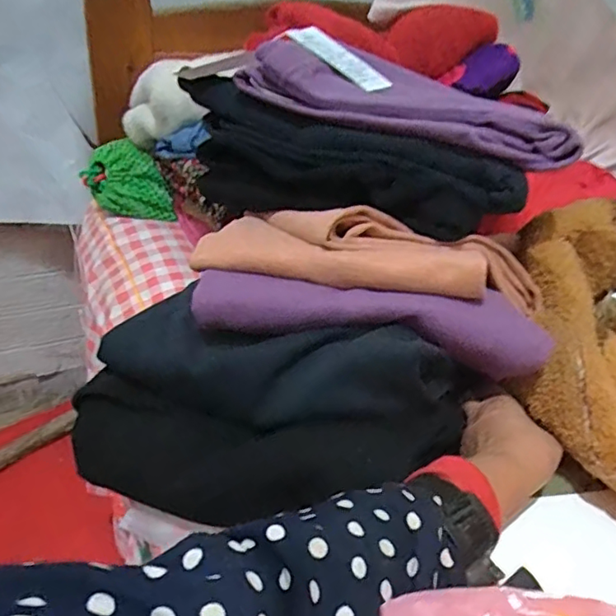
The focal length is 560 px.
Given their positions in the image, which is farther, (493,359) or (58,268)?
(58,268)

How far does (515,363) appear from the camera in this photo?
428mm

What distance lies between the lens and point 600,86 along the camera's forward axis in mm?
1002

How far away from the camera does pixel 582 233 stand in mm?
502

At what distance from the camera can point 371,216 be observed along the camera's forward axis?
453 millimetres

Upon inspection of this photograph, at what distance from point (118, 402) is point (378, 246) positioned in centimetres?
25.0

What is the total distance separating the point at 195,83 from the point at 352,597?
0.456 m

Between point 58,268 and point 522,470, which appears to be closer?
point 522,470

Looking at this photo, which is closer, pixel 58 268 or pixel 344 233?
pixel 344 233

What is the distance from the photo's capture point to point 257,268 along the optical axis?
44.1 cm

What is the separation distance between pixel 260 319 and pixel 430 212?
0.165 meters

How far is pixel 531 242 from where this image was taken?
0.506m

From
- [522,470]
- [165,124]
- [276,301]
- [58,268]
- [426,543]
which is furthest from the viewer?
[58,268]

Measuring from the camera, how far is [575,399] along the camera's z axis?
1.399ft

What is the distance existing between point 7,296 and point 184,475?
0.737m

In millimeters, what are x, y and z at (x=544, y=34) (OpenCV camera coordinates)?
(408, -472, 967)

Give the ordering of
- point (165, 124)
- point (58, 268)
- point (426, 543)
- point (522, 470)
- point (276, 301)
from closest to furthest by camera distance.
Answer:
point (426, 543) < point (522, 470) < point (276, 301) < point (165, 124) < point (58, 268)

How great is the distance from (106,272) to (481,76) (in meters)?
0.567

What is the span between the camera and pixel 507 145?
441mm

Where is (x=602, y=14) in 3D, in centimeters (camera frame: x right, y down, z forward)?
(52.9, -52.8, 100.8)

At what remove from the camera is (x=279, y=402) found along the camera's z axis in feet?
1.411

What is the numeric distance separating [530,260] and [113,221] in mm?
533

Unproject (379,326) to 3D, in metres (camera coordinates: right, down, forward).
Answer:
(0.053, 0.014, 0.421)
